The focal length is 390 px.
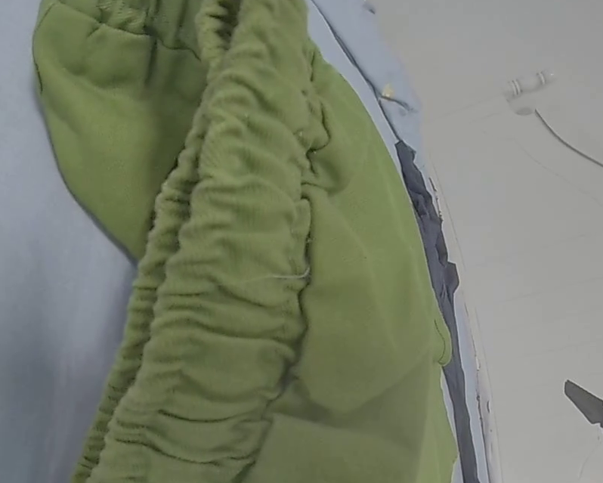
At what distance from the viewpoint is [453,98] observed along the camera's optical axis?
59.70 inches

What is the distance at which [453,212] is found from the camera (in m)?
1.281

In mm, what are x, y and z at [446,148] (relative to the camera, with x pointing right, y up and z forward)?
(513, 342, 1422)

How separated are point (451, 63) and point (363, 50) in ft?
3.483

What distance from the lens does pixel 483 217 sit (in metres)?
1.218

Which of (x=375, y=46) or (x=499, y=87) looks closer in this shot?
(x=375, y=46)

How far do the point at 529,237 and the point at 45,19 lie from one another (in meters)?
1.252

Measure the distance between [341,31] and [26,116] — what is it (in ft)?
2.286

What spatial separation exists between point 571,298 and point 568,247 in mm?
150

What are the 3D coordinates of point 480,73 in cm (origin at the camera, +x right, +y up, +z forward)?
(70.0, 67.5, 151.5)

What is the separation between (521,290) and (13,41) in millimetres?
1197

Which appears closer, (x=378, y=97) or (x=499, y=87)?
(x=378, y=97)

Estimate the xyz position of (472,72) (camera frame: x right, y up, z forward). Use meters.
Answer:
(0.677, 0.683, 1.534)

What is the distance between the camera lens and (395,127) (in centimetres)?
92.4

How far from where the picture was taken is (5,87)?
0.303 ft

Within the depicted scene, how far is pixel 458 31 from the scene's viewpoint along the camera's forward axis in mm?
1691

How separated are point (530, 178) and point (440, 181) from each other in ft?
0.960

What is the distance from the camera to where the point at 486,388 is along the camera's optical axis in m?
0.968

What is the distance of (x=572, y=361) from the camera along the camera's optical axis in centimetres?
89.8

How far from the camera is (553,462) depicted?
0.799m
